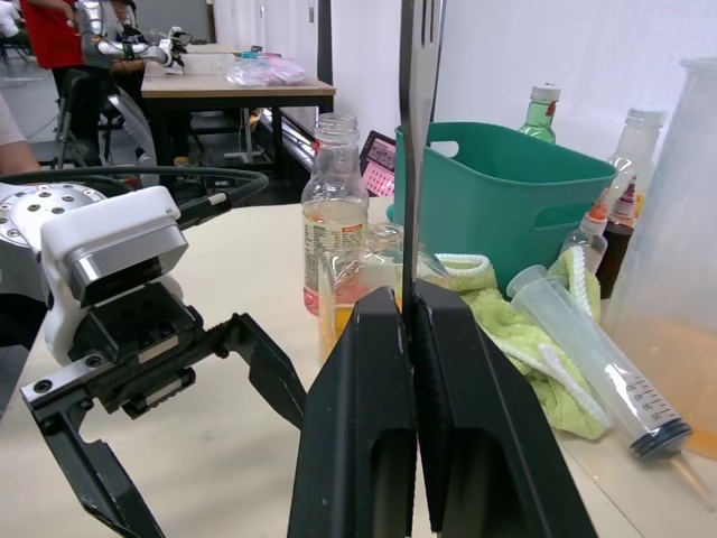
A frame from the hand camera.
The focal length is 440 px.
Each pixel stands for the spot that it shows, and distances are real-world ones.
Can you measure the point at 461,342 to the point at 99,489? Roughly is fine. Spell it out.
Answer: one hundred fifty-six millimetres
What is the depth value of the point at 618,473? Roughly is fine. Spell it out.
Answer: three hundred eleven millimetres
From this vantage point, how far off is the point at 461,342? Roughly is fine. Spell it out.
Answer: seventy millimetres
